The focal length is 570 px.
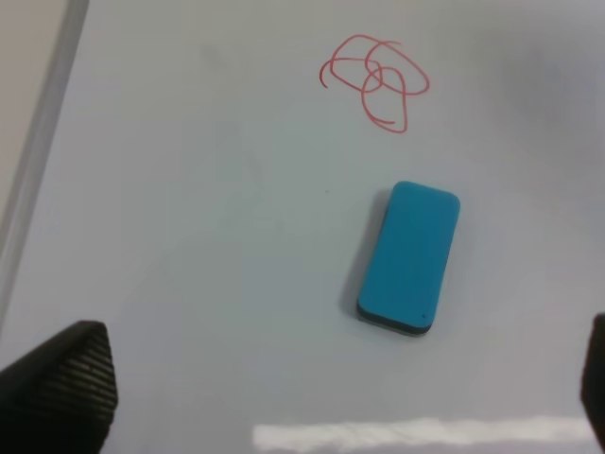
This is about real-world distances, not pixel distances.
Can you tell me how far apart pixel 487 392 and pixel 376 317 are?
0.274 feet

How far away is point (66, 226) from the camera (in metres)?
0.41

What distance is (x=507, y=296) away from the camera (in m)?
0.40

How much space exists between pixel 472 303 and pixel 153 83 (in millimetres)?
303

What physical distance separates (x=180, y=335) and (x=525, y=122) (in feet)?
1.04

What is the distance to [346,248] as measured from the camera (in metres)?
0.41

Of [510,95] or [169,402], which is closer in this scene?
[169,402]

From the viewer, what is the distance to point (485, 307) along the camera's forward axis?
0.40 m

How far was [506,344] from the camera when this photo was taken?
38.6 centimetres

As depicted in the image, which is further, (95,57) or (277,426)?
(95,57)

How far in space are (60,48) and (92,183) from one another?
140 millimetres

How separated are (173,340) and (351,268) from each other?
0.13 metres

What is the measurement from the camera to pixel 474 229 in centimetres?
42.6

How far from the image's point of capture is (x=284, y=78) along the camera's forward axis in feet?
1.58

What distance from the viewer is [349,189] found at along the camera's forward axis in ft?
1.43

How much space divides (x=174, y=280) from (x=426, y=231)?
0.18 meters

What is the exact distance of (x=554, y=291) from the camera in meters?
0.41

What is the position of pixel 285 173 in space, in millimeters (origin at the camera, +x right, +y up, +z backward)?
(-13, 39, -441)

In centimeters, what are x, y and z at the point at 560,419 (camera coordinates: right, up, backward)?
(16.3, -12.3, -36.5)

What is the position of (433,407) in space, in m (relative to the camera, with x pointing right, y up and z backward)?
(0.083, -0.116, -0.365)
